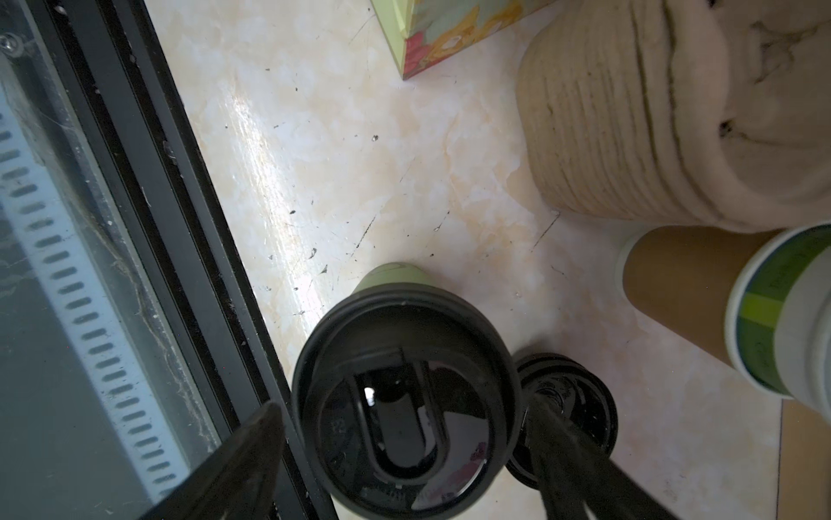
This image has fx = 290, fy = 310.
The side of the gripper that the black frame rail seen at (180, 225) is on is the left.
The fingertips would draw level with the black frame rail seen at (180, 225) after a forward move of 129 mm.
